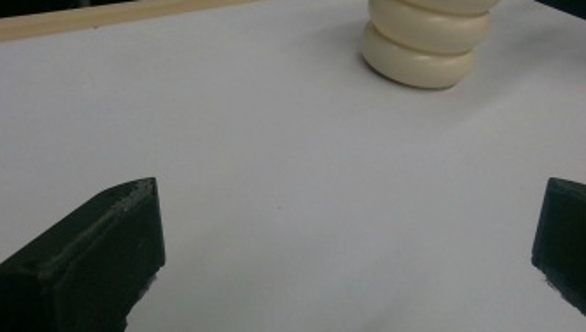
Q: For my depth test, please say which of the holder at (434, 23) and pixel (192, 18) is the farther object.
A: pixel (192, 18)
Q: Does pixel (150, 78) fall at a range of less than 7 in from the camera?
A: no
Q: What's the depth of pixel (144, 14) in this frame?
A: 16.5 in
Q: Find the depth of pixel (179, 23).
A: 14.2 in
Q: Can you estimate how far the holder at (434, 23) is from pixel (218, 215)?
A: 8.4 in
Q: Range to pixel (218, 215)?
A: 8.0 in
